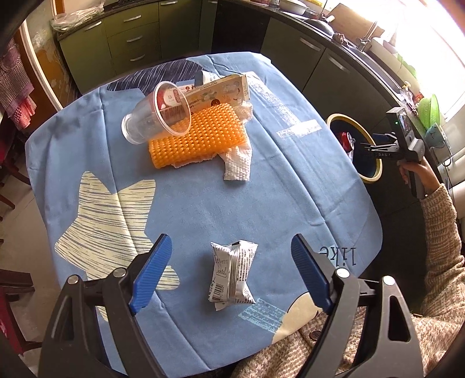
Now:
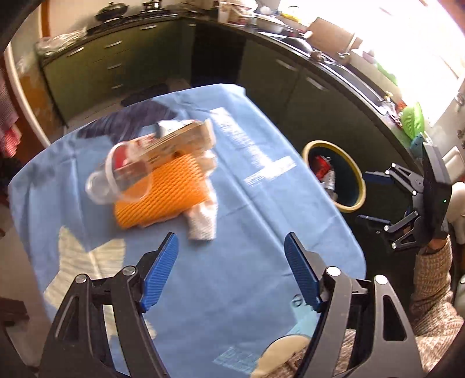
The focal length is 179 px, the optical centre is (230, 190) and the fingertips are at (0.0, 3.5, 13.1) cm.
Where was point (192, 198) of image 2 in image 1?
[229, 141]
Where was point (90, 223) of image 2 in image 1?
[118, 165]
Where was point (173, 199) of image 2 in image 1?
[212, 140]
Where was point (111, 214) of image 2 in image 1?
[144, 154]
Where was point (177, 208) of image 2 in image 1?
[213, 149]
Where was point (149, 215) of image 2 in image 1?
[186, 154]
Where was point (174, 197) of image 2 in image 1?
[212, 137]
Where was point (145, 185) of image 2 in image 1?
[185, 125]
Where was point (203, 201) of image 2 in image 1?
[239, 145]
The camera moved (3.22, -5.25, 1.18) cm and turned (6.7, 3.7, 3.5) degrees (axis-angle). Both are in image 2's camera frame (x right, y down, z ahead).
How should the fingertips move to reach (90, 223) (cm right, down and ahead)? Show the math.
Match in image 1: (118, 165)
Lens distortion: too large to triangulate
Depth ≈ 21.6 cm
Right of the camera ≈ -22.4 cm
Down from the camera ≈ 5.3 cm
Offset = (right, down, depth) - fingertips = (-22.4, 5.3, 21.6) - (0.0, 3.5, 13.1) = (-22.4, 1.8, 8.5) cm
Between the fingers? no
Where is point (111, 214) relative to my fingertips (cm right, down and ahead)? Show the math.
Match in image 1: (144, 154)
Lens distortion: too large to triangulate
Depth ≈ 23.2 cm
Right of the camera ≈ -18.6 cm
Down from the camera ≈ 3.7 cm
Offset = (right, down, depth) - fingertips = (-18.6, 3.7, 23.2) - (0.0, 3.5, 13.1) = (-18.6, 0.2, 10.1) cm
Between the fingers? no
